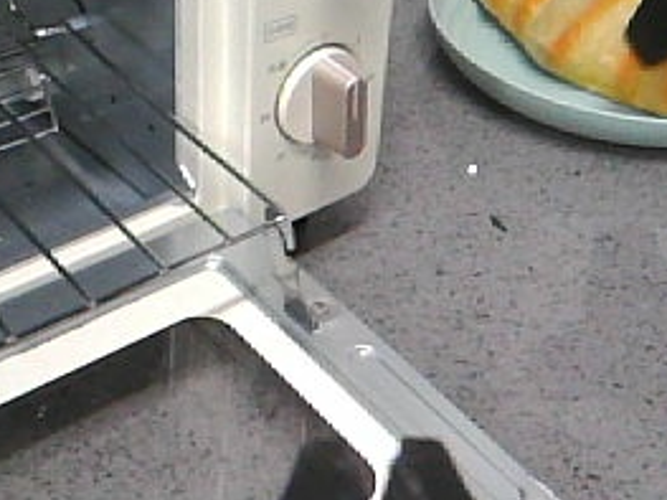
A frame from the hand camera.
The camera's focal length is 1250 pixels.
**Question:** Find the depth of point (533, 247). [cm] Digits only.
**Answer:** 48.3

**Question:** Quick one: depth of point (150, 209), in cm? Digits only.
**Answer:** 41.3

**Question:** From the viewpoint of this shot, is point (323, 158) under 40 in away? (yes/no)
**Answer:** yes

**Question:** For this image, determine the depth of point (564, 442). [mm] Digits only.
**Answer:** 404

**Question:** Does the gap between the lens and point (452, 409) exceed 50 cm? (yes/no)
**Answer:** no

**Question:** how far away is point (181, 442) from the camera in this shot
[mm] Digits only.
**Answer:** 400

